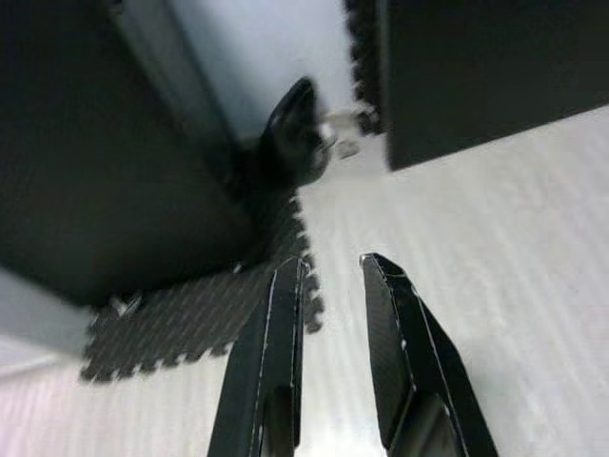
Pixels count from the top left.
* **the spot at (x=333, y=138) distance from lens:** 1027 mm
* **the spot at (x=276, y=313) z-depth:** 79 mm
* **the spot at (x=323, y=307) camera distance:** 838 mm
